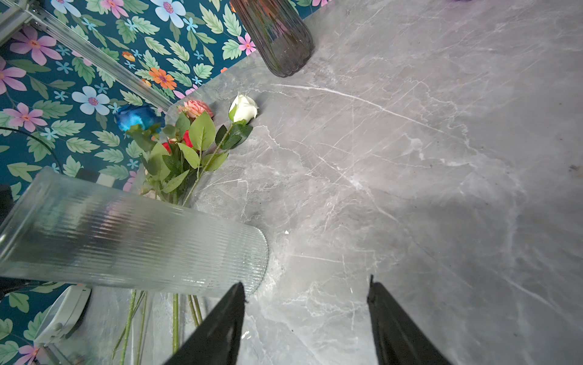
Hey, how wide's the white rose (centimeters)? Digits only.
4.9

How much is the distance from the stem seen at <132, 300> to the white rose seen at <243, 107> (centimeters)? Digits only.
39.1

